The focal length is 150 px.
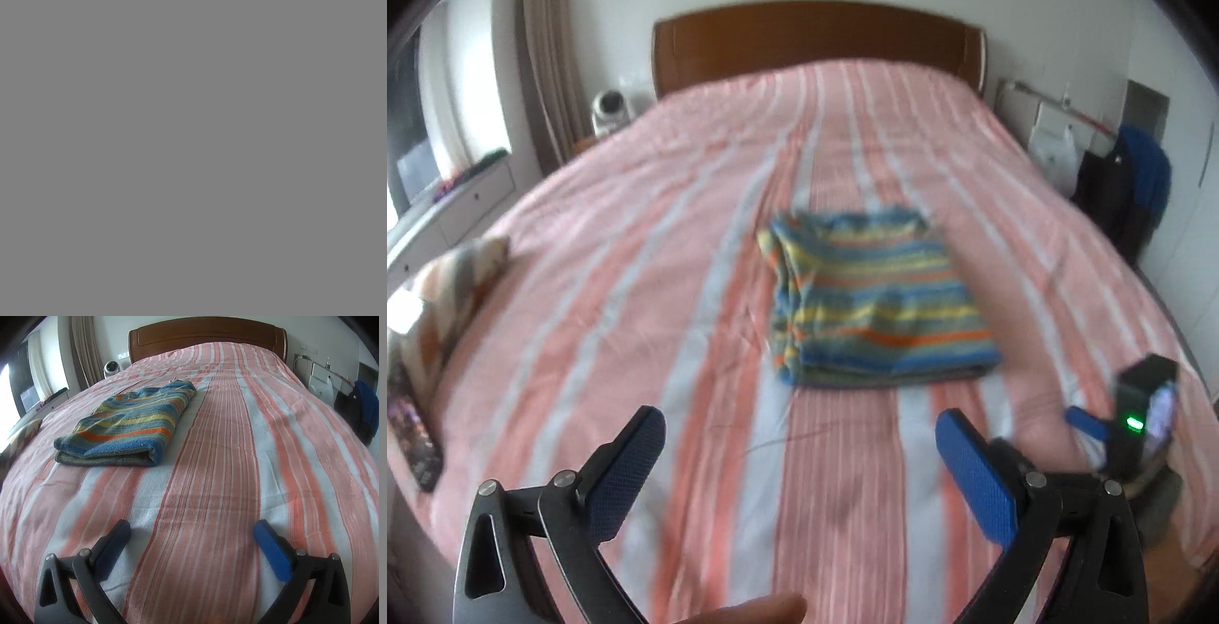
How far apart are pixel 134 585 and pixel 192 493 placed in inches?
3.21

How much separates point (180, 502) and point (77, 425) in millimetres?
214

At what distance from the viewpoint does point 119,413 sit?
7.86 inches

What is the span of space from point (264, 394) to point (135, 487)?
0.371m

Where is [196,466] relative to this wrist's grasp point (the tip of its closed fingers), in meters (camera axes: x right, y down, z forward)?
(0.004, -0.048, 0.004)

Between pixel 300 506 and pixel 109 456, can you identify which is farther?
pixel 109 456

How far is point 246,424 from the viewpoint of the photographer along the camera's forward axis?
18.3cm

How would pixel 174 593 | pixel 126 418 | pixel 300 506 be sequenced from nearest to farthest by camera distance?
pixel 174 593 < pixel 300 506 < pixel 126 418

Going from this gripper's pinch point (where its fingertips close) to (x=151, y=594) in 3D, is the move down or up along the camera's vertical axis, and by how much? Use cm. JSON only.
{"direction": "down", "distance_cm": 3.5}

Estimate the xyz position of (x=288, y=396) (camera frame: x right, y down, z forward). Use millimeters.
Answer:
(271, -231, 289)

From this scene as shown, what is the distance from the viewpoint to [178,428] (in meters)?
0.179

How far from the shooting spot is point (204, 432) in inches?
6.70

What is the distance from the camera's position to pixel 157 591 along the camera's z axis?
0.069 meters

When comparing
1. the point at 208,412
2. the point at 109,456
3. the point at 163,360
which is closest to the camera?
the point at 109,456

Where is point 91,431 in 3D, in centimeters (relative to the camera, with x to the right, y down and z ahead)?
(-13.4, -6.5, 15.4)

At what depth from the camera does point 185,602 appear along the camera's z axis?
64mm

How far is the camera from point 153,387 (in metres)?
0.353

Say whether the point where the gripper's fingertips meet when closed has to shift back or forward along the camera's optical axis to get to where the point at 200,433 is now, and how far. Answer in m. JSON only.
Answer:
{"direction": "forward", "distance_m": 0.041}

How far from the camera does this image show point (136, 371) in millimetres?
741

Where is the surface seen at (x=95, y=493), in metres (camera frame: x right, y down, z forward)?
(-0.093, 0.013, 0.119)

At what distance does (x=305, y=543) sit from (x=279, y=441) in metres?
0.130

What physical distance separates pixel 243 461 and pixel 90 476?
0.533 ft

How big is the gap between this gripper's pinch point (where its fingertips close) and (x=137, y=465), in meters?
0.076

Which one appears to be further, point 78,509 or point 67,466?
point 67,466

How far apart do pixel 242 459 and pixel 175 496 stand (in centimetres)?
7.6

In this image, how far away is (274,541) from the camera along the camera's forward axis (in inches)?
2.70

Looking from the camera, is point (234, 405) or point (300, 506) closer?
point (300, 506)
